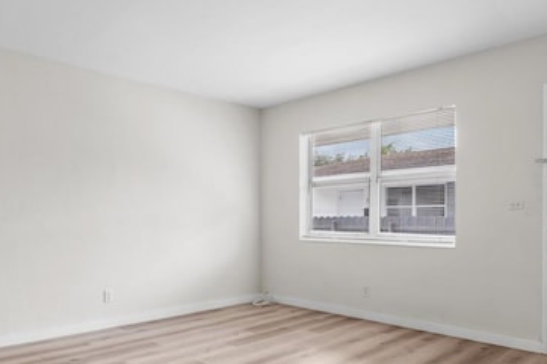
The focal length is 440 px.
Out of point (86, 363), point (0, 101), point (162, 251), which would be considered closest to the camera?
point (86, 363)

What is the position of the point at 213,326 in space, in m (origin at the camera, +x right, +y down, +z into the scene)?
(-0.63, 1.53, 4.46)

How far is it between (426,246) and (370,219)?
31.4 inches

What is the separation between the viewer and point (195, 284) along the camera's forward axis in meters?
5.25

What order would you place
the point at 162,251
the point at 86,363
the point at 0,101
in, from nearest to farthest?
the point at 86,363, the point at 0,101, the point at 162,251

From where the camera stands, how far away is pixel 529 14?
11.1 ft

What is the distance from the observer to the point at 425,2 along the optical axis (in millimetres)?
3185

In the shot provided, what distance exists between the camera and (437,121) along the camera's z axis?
4473mm

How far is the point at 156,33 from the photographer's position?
3.73m

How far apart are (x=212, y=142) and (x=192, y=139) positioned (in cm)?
29

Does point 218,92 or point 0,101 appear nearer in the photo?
point 0,101

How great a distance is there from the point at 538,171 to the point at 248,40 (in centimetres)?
269

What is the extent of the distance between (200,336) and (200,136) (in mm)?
2461

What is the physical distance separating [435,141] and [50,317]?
4.17m

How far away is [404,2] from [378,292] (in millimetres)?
2909

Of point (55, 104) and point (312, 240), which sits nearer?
point (55, 104)

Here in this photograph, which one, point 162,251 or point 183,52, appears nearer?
point 183,52

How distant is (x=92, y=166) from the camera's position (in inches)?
177

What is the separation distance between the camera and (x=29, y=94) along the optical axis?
163 inches

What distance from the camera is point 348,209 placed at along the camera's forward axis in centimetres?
531

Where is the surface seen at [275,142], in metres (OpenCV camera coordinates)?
(0.03, -0.51, 5.97)

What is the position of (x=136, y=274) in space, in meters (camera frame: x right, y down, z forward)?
(-1.50, 1.02, 4.73)

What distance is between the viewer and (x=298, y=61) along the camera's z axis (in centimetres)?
434
